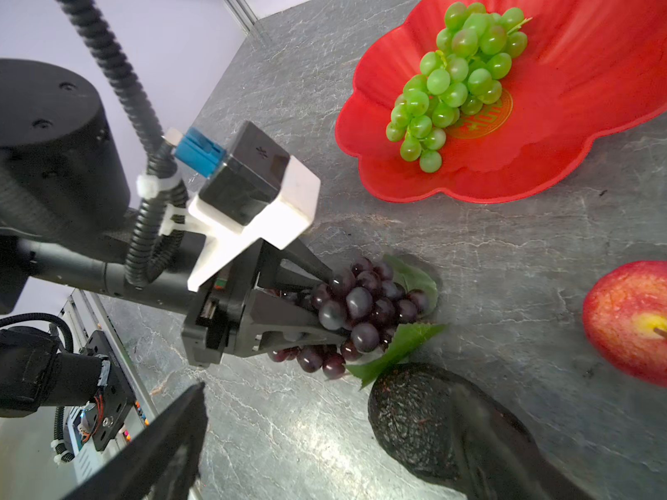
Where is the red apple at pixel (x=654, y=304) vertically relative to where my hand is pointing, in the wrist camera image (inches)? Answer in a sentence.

You need 0.2 inches up.

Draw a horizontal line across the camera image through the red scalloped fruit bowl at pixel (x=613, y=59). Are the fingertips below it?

Yes.

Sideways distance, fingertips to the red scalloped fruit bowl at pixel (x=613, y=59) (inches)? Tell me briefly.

From here, 8.4 inches to the right.

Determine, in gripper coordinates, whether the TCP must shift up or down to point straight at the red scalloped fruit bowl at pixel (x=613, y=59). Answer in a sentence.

It's up in the gripper's frame.

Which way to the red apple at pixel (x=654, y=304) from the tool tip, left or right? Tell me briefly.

Should be right.

